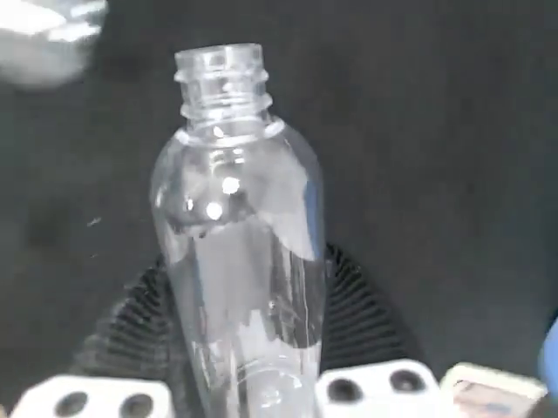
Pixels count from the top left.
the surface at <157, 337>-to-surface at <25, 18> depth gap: 4 centimeters
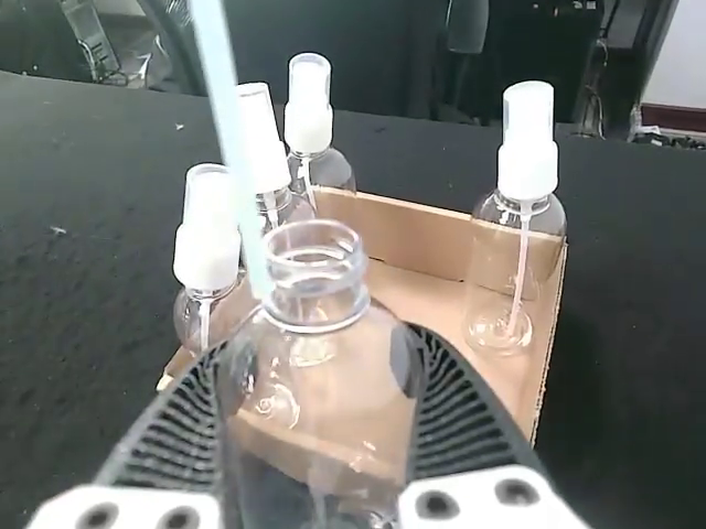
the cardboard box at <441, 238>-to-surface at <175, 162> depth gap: 14 centimeters
